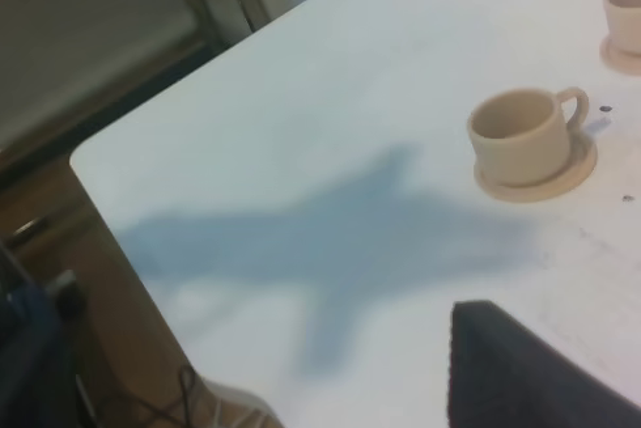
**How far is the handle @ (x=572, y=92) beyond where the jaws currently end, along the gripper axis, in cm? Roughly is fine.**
Roughly 37 centimetres ahead of the tips.

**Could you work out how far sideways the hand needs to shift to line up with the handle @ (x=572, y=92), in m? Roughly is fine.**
0.23 metres to the right, roughly.

